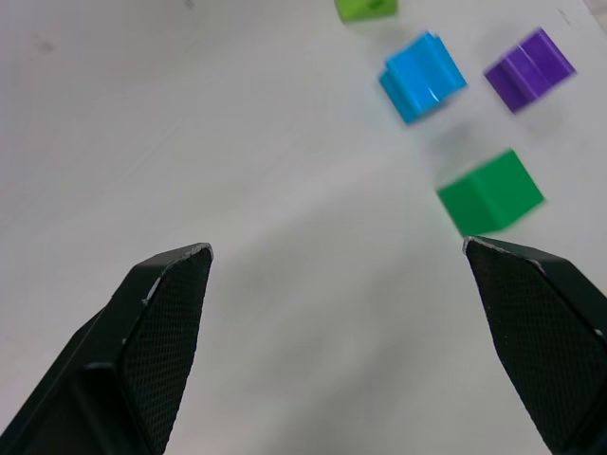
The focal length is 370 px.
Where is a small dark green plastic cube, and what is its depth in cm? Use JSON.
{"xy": [498, 193], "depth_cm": 16.3}
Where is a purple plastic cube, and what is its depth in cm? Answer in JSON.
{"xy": [534, 66], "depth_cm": 18.7}
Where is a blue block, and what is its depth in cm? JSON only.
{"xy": [422, 76], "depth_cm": 17.2}
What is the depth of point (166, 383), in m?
0.069
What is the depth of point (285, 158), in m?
0.166
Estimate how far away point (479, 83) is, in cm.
20.3
